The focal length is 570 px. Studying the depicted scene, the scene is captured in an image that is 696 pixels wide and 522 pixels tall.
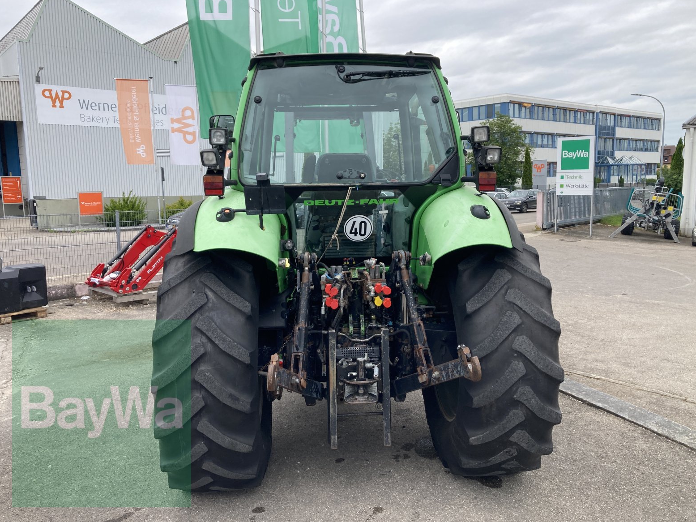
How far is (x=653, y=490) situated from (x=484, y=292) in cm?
155

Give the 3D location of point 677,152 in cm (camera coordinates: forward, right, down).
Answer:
(3281, 1903, -623)

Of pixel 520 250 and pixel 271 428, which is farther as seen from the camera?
pixel 271 428

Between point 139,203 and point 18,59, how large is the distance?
727 cm

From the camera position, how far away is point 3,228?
30.7 feet

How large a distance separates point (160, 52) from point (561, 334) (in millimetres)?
28115

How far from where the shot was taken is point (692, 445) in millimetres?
3794

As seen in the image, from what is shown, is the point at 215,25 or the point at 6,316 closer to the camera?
the point at 6,316

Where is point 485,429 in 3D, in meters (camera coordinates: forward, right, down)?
(2.93, 0.71, 0.87)

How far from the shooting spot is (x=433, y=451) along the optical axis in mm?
3745

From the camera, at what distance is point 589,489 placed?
326 cm

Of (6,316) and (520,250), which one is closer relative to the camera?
(520,250)

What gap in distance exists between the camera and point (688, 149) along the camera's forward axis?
17.8m

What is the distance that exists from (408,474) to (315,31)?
1029 centimetres

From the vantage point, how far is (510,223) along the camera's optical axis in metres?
3.24

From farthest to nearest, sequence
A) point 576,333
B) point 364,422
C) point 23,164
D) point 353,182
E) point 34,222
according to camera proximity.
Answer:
point 23,164 → point 34,222 → point 576,333 → point 364,422 → point 353,182

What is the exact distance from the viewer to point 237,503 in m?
3.11

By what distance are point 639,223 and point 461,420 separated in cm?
1822

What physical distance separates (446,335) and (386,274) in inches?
20.0

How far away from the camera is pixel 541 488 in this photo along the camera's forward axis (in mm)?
3243

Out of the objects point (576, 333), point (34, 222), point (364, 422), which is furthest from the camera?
point (34, 222)

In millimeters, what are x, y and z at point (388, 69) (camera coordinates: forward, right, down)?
(3658, 262, -1230)

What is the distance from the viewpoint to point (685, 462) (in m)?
3.60
